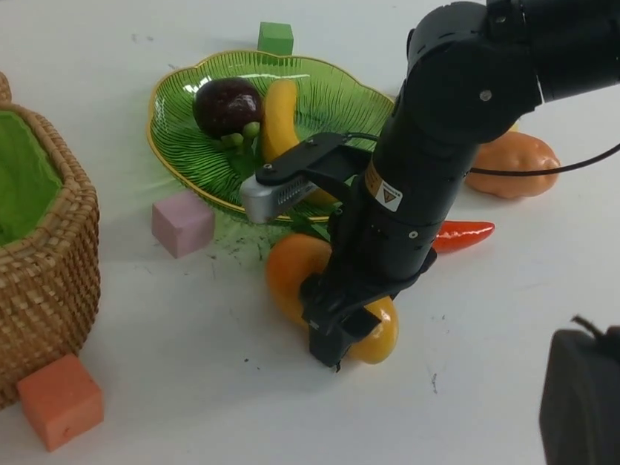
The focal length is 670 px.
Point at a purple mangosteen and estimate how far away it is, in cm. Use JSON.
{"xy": [225, 107], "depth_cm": 58.3}
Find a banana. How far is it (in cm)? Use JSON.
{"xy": [279, 118], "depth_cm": 60.4}
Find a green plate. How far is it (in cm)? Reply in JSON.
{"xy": [329, 92], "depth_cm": 67.9}
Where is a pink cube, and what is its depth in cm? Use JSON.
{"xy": [182, 222], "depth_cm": 50.2}
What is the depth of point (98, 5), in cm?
77.0
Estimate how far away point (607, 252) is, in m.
0.618
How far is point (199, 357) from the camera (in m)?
0.469
